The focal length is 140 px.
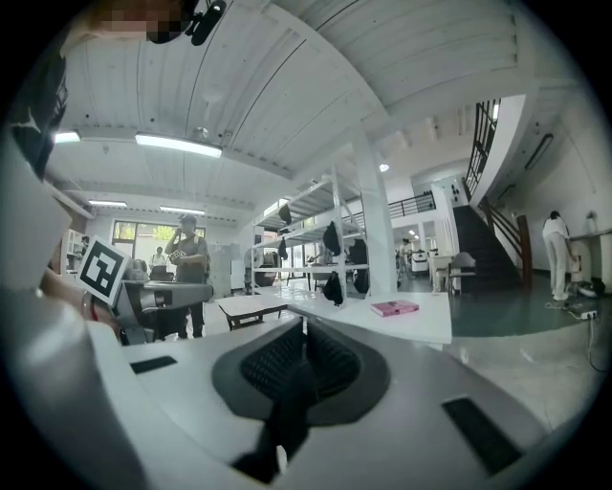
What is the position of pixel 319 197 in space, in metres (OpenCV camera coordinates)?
(0.134, -0.586, 1.669)

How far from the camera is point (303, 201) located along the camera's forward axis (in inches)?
68.77

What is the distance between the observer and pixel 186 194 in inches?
113.92

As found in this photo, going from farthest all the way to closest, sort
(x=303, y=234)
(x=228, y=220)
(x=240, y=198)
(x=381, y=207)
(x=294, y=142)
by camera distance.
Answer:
(x=228, y=220) → (x=240, y=198) → (x=294, y=142) → (x=303, y=234) → (x=381, y=207)

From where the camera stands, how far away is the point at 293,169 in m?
2.638

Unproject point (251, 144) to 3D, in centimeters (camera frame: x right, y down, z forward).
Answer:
(-88.7, -158.6, 188.9)

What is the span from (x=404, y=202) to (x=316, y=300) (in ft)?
23.637

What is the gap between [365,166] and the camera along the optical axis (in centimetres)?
148.2

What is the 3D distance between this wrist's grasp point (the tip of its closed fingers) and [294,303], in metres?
1.571

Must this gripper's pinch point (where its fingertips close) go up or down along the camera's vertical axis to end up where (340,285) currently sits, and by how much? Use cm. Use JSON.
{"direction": "down", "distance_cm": 26.0}

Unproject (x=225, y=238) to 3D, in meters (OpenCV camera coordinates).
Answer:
(-3.103, -0.284, 4.899)

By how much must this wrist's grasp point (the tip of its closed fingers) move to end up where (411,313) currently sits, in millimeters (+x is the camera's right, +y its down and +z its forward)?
(559, 307, 527)

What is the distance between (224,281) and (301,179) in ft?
13.858

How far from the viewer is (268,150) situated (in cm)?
206.5

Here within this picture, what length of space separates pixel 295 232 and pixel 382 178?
121.8cm

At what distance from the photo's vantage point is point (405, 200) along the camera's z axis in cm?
616.2

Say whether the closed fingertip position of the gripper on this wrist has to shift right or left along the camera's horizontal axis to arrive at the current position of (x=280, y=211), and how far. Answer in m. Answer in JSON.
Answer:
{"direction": "left", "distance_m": 0.340}

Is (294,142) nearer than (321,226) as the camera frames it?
No

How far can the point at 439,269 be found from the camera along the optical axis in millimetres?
2294

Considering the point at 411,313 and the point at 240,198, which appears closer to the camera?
the point at 411,313

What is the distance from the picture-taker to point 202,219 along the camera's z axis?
442.6cm

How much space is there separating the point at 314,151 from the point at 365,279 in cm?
218.7

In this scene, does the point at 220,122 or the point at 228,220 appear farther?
the point at 228,220

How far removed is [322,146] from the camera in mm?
2059

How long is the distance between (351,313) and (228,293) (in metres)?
5.001

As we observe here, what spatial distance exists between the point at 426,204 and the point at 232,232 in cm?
858.9

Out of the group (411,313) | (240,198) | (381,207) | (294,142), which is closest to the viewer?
(411,313)
